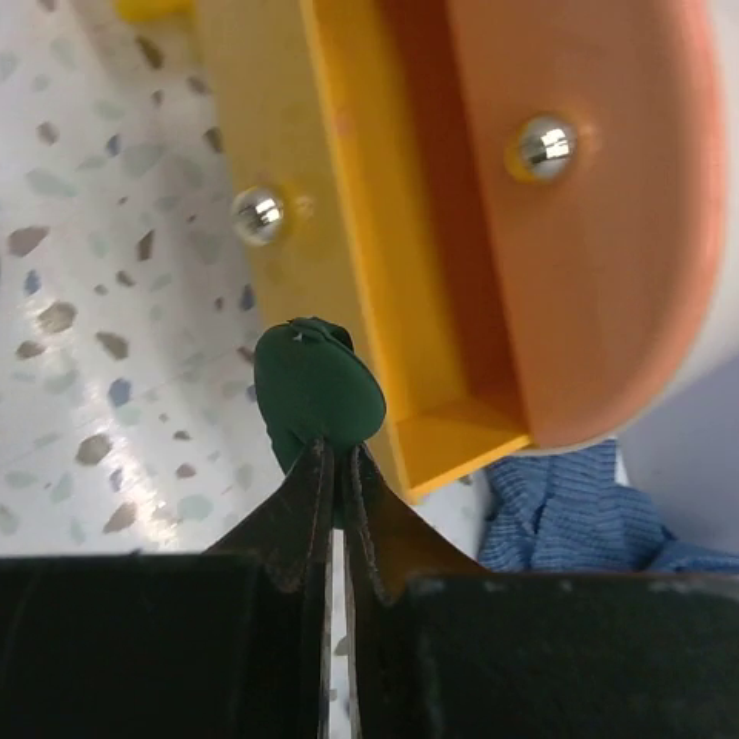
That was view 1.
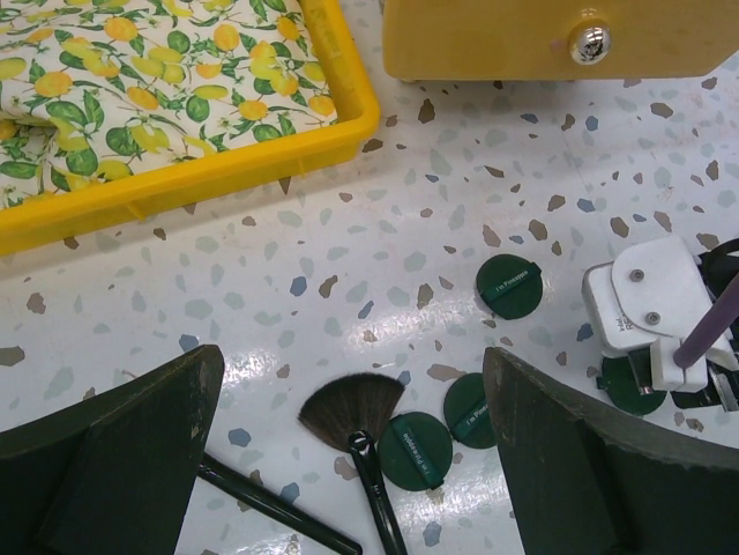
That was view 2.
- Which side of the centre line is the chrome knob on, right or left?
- Right
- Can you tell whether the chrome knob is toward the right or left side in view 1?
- Left
